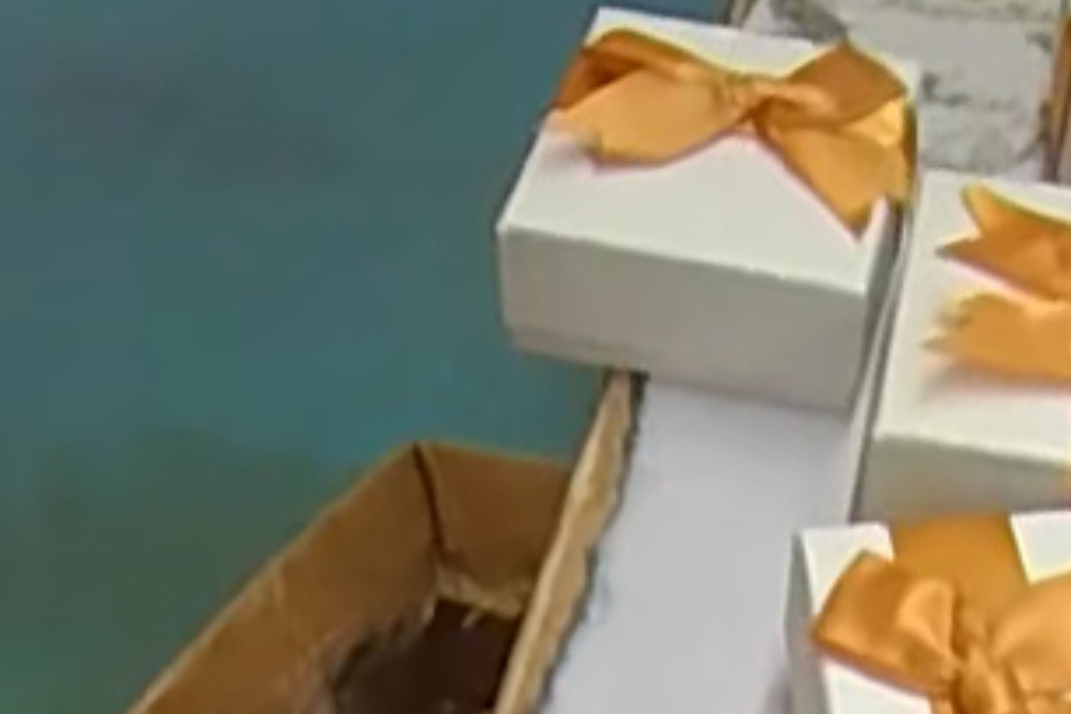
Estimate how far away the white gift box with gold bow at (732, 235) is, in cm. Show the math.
Endpoints: (519, 171), (892, 243)
Physical size ≈ 7.4 cm
Size in pixels = √((892 − 519)² + (243 − 171)²) = 380 px
Focal length ≈ 2020 px
Depth = focal length × physical size ÷ size in pixels = 2020 × 7.4 ÷ 380 = 39.3 cm
